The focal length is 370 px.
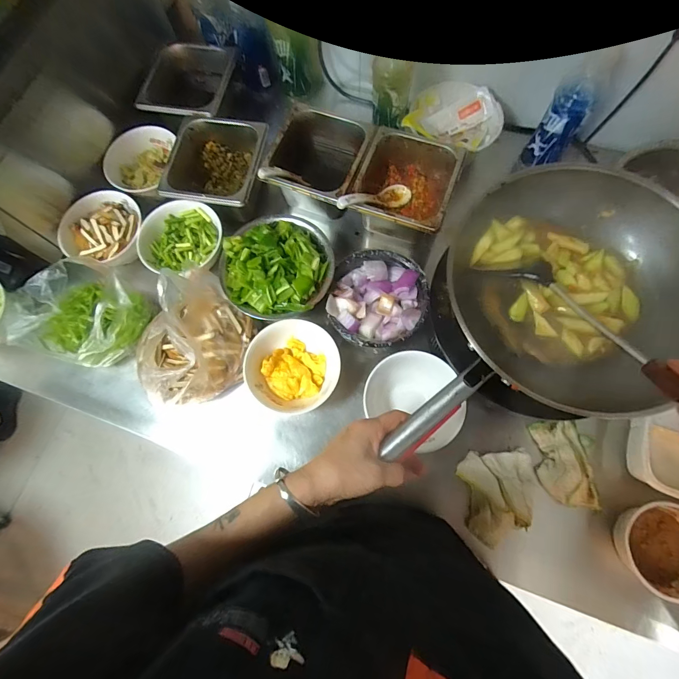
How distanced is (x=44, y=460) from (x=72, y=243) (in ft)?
4.04

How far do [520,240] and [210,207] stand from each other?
1.637 ft

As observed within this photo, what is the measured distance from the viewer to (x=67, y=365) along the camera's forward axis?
2.047 feet

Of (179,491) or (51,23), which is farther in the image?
(179,491)

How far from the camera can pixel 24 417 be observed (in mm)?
1455

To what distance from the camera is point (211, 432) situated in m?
1.48

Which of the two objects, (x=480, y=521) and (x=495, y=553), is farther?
(x=495, y=553)

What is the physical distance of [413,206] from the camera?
2.162 ft

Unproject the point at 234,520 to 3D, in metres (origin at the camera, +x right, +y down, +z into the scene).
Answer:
(-0.096, 0.165, 0.334)

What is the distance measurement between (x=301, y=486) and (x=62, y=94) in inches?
29.12

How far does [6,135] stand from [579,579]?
1215 mm

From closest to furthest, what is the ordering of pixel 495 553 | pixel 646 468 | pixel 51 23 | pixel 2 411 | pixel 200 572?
pixel 200 572
pixel 646 468
pixel 51 23
pixel 495 553
pixel 2 411

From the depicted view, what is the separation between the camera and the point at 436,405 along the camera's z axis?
16.22 inches

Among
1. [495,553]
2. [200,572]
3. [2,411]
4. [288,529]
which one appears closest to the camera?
[200,572]

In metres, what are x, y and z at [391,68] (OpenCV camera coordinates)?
(0.080, -0.421, 0.569)

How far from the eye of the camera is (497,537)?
522mm

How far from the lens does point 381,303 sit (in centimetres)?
60.8

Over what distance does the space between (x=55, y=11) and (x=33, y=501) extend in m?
1.59

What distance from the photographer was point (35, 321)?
567 millimetres

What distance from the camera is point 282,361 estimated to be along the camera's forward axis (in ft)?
1.94

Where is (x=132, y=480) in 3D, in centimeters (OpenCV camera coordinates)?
(-79.0, 53.6, 139.7)

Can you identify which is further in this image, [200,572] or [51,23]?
[51,23]

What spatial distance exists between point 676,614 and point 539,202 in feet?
1.97
